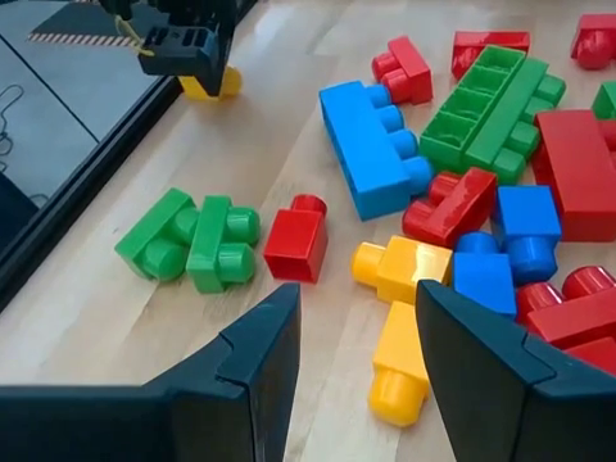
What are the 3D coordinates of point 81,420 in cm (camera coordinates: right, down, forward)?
(-2.0, 1.7, 3.6)

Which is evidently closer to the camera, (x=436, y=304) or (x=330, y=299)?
(x=436, y=304)

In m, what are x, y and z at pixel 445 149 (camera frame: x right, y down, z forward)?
(0.097, -0.057, 0.289)

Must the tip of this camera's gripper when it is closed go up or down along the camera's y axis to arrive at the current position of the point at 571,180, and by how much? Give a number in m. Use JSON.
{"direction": "up", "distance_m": 0.053}

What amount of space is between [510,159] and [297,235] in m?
0.16

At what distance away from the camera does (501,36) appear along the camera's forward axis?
0.36 metres

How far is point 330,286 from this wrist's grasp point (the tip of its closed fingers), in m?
0.17

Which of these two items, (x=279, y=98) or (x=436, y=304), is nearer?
(x=436, y=304)

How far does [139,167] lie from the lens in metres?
0.40

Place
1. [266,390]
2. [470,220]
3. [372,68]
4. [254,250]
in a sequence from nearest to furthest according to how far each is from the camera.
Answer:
1. [266,390]
2. [470,220]
3. [254,250]
4. [372,68]

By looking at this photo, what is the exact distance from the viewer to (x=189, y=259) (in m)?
0.27

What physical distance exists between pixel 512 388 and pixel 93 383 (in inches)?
11.04

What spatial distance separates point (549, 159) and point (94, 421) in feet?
1.01

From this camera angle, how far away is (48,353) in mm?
290

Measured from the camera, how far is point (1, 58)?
2762mm

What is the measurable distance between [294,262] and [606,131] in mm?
235

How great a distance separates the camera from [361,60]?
0.44 metres

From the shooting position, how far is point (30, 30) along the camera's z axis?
2966 mm

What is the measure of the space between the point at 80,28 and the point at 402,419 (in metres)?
3.37

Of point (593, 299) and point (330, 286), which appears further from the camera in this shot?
point (330, 286)

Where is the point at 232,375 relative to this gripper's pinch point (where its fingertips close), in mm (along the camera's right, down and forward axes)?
(-24, 1, -46)

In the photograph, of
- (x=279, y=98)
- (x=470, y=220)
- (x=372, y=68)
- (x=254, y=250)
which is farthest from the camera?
(x=279, y=98)

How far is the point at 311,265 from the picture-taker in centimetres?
26.7

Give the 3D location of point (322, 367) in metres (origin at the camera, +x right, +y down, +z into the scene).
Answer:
(0.009, 0.082, 0.248)

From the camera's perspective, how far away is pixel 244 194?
0.35 meters

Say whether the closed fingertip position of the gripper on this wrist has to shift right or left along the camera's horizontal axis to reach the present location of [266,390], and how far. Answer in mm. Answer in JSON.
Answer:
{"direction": "left", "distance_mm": 20}

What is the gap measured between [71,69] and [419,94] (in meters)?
2.74
